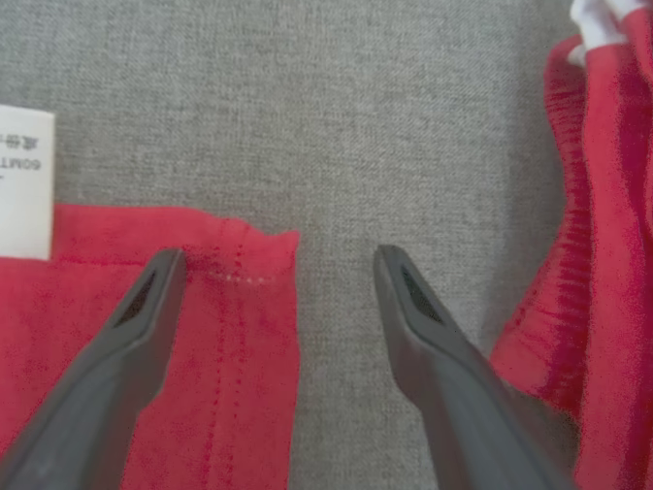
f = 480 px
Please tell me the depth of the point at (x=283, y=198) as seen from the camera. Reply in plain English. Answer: The z-distance from the camera to the point at (x=283, y=198) is 118 mm.
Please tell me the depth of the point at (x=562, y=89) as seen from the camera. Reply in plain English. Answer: The z-distance from the camera to the point at (x=562, y=89) is 126 mm.
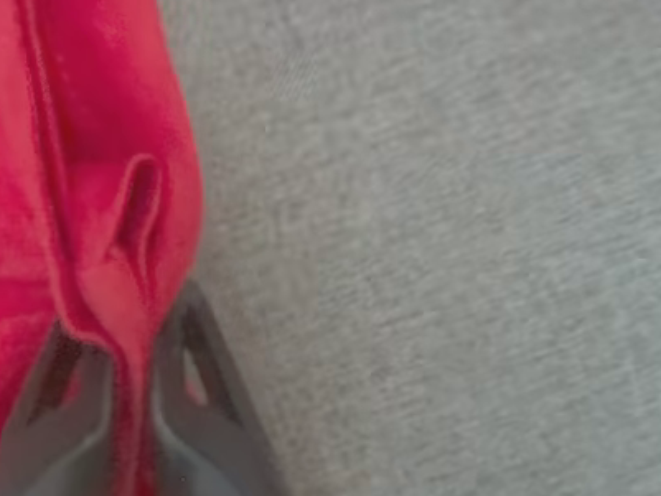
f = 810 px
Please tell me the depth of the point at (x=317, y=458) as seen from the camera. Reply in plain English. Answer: The z-distance from the camera to the point at (x=317, y=458) is 128 mm.
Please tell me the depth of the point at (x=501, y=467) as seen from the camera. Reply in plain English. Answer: The z-distance from the camera to the point at (x=501, y=467) is 133 mm.
